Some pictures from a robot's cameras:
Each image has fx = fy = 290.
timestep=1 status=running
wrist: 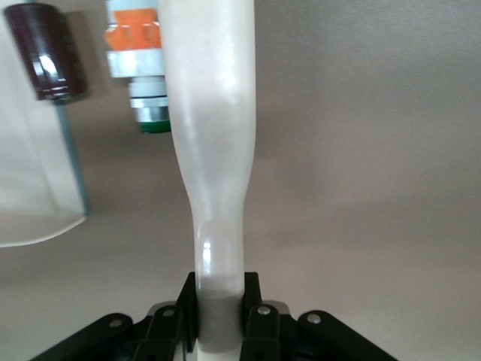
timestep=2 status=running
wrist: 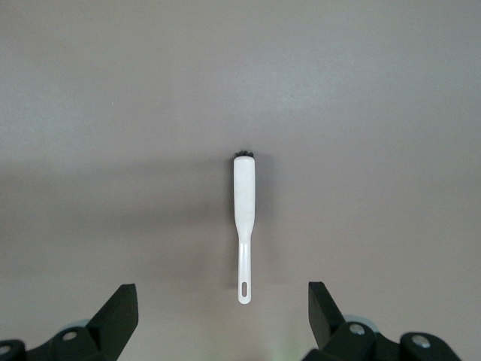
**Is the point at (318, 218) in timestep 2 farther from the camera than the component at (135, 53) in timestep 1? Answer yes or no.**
Yes

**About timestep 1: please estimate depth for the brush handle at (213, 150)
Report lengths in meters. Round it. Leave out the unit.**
0.12

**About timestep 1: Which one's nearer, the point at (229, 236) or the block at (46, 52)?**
point at (229, 236)

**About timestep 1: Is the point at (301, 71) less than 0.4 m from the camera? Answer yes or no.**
Yes

